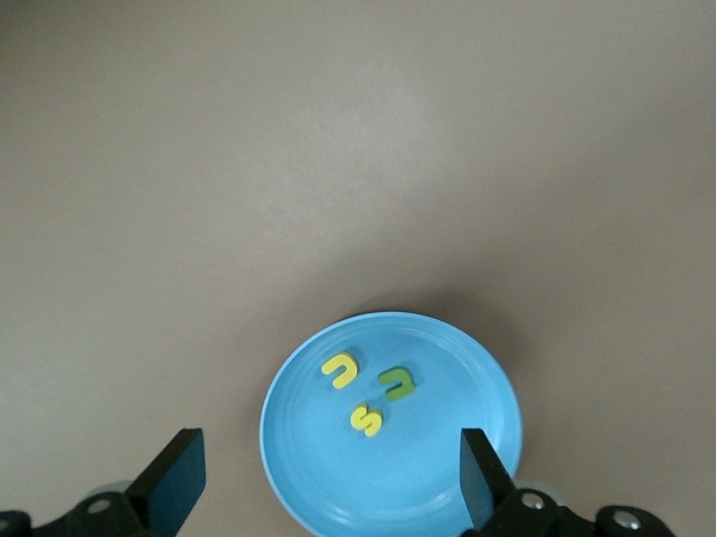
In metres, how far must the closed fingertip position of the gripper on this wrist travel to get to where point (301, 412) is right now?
0.18

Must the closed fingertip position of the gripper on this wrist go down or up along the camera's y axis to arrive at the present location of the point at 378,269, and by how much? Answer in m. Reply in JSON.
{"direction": "up", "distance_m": 0.066}

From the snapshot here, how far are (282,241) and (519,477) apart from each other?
10.64 inches

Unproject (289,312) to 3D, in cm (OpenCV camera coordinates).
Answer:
(-5.6, 3.0, 33.5)

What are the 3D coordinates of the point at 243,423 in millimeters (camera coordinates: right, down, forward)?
(-95, 121, 347)

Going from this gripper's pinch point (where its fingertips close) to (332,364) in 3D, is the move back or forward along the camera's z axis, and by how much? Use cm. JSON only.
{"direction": "forward", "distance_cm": 16.3}

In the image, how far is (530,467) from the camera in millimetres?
351

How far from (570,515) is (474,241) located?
0.786ft

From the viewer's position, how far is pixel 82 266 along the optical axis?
33.0cm

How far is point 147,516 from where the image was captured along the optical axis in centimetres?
11.1

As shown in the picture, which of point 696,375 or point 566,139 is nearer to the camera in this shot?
point 566,139

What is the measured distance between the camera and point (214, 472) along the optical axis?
354 mm

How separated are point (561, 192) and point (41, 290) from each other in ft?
1.32

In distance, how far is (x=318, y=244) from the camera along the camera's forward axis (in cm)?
32.7

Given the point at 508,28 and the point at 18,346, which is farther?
the point at 18,346

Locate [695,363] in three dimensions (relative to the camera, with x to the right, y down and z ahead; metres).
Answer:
(0.263, 0.071, 0.338)

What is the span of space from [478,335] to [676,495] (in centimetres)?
21.5

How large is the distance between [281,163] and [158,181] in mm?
93

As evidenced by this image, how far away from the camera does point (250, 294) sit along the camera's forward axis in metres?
0.33

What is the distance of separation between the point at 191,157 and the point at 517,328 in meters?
0.28

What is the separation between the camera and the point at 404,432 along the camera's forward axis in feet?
1.11

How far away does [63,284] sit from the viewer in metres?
0.33

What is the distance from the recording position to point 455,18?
30.4 centimetres

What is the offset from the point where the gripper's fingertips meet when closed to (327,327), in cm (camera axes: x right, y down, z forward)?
(-1.4, -2.4, 14.5)

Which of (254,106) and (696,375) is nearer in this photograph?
(254,106)
